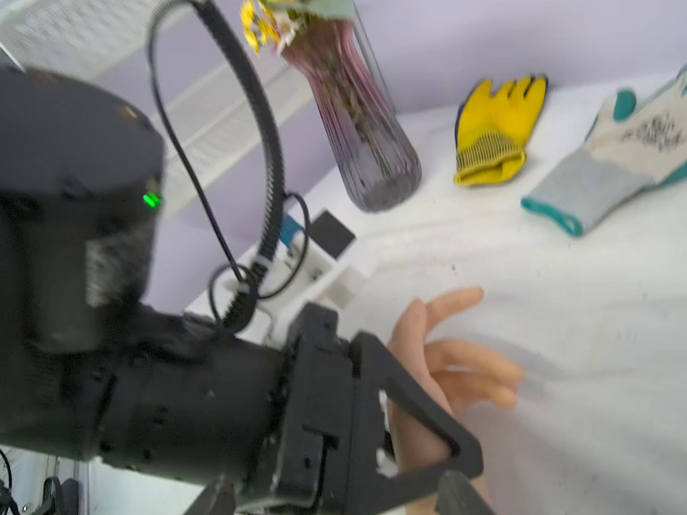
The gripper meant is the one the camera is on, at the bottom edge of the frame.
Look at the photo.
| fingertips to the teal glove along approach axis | 26.5 centimeters |
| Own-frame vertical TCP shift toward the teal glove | Up |
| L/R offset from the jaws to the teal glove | 26.5 centimeters right |
